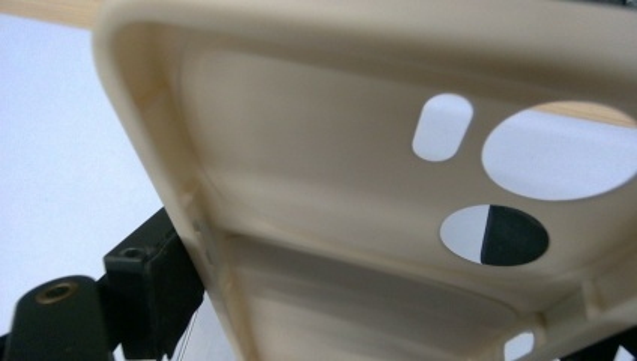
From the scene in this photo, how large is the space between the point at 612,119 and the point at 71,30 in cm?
37.7

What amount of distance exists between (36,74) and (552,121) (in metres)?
0.358

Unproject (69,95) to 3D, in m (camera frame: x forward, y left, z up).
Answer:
(0.237, 0.181, 0.063)

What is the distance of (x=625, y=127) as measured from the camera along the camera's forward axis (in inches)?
7.26

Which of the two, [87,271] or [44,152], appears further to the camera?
[44,152]

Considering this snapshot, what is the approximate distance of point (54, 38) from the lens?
252 millimetres

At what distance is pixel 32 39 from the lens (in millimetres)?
255

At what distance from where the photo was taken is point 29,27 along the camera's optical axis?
25.8cm

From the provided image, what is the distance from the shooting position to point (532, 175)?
183 mm

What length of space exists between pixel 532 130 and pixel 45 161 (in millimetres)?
317

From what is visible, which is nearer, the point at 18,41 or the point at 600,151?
the point at 600,151

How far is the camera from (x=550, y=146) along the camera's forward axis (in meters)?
0.186

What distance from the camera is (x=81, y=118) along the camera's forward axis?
0.230 m

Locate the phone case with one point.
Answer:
(353, 196)

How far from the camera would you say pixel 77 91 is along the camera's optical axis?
237 mm

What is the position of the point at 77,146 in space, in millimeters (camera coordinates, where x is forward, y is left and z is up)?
(224, 166, 24)

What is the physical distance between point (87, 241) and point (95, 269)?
19mm

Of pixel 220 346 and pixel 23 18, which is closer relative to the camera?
pixel 220 346
